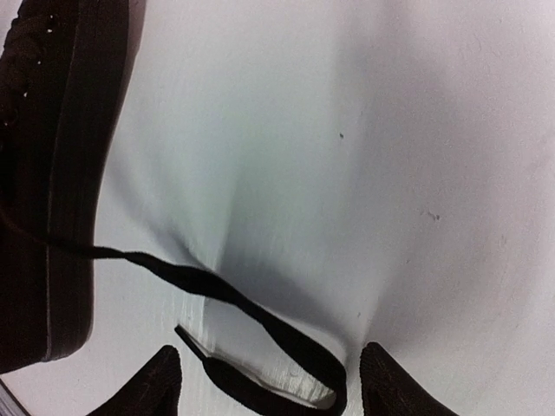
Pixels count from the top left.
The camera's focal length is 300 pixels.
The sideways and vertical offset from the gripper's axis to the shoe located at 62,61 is 9.3 centimetres left and 10.2 centimetres up.
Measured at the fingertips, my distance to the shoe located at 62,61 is 14.8 centimetres.
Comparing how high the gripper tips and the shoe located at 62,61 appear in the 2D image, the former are lower.
